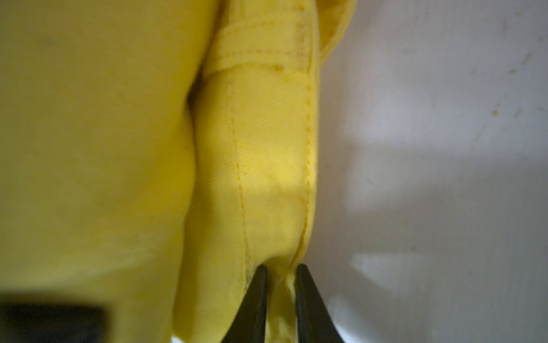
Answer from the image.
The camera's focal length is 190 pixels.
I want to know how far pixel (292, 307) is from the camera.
93 millimeters
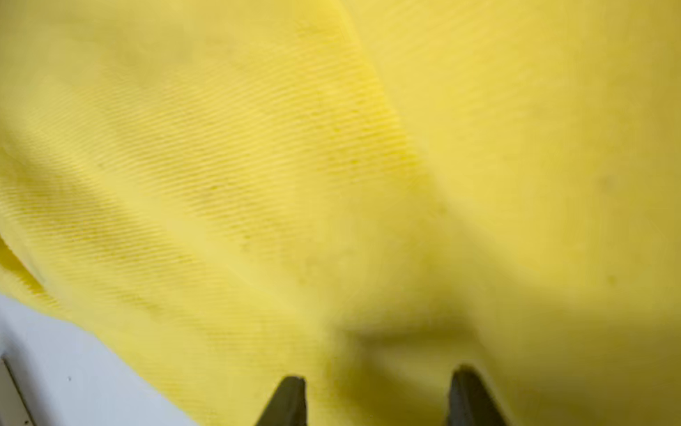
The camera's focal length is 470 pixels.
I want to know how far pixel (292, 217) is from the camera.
109 millimeters
